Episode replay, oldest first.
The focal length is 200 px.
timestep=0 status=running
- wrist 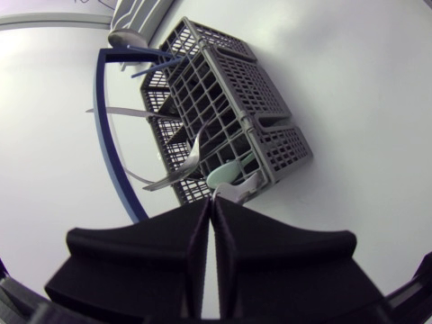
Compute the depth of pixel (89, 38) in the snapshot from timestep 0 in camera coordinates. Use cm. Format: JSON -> {"result_cm": 91.2}
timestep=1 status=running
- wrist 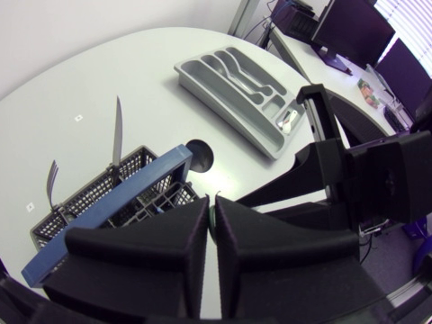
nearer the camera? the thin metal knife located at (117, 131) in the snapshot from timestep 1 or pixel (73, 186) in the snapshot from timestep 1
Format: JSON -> {"result": "thin metal knife located at (117, 131) in the snapshot from timestep 1"}
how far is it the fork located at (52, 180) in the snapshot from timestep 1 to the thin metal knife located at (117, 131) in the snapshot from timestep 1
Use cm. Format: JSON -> {"result_cm": 10.1}
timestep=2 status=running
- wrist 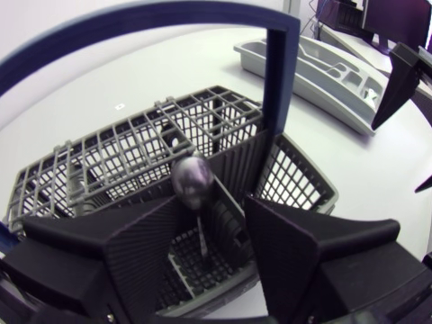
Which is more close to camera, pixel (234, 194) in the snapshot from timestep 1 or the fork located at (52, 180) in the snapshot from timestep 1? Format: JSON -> {"result": "fork located at (52, 180) in the snapshot from timestep 1"}
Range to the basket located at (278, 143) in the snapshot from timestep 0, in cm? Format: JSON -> {"result_cm": 17.9}
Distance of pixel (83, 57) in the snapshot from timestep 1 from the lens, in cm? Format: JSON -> {"result_cm": 48.3}
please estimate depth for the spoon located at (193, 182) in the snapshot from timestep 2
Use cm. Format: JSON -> {"result_cm": 11.9}
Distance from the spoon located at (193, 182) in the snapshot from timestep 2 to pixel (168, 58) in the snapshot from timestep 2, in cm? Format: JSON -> {"result_cm": 48.8}
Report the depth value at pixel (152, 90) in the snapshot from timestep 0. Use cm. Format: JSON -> {"result_cm": 30.4}
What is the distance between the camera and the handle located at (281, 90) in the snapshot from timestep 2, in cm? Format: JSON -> {"result_cm": 11.6}
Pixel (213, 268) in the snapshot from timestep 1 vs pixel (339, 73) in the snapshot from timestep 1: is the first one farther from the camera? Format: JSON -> {"result": false}
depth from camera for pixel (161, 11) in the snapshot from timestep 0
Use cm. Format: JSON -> {"result_cm": 38.9}
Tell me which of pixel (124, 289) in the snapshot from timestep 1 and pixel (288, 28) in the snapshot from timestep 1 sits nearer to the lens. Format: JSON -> {"result": "pixel (124, 289) in the snapshot from timestep 1"}
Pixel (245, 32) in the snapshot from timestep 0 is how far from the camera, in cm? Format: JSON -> {"result_cm": 27.6}
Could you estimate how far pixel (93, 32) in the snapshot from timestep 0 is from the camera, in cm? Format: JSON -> {"result_cm": 95.1}
